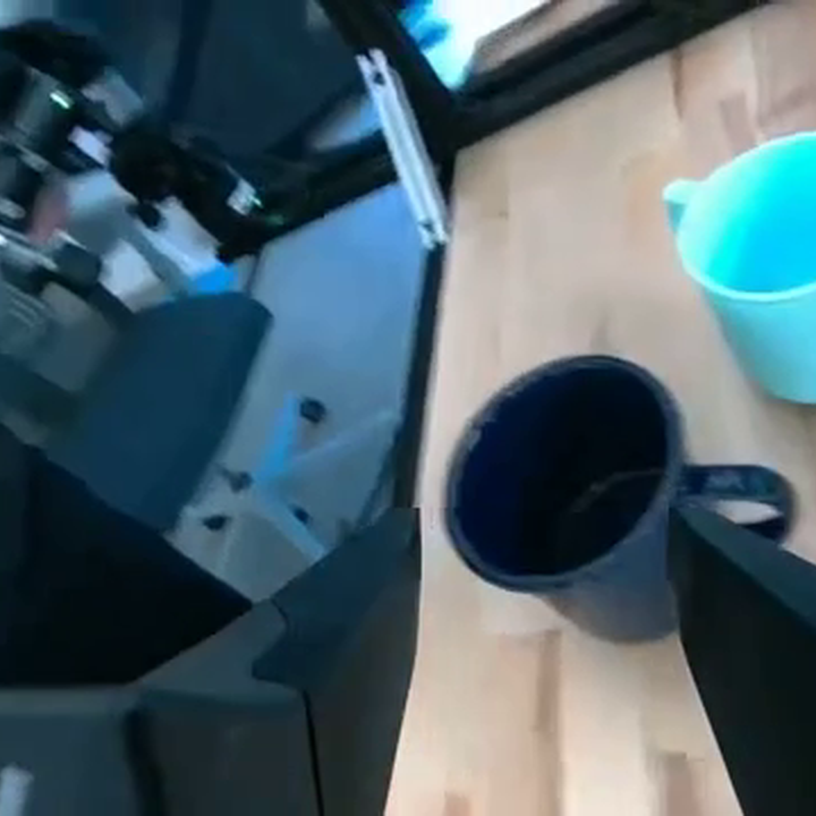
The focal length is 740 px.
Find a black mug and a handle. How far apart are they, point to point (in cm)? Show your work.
Black mug: at (572, 474), depth ≈ 35.7 cm
Handle: at (724, 483), depth ≈ 27.3 cm
Difference in the image plane ≈ 4.6 cm
Depth difference = 35.7 − 27.3 = 8.4 cm
Straight-line distance = √(difference in the image plane² + depth difference²) = √(4.6² + 8.4²) = 9.6 cm
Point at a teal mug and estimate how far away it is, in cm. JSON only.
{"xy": [794, 225], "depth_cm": 32.9}
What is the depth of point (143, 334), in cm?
151.2
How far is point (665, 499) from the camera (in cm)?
26.2
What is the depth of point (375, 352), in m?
1.957
